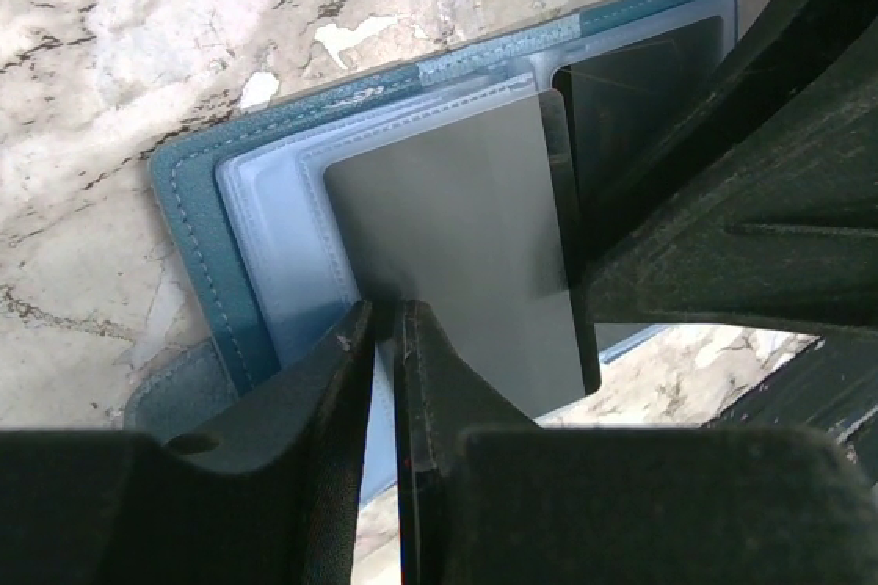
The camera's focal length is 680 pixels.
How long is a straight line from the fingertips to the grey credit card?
2.8 centimetres.
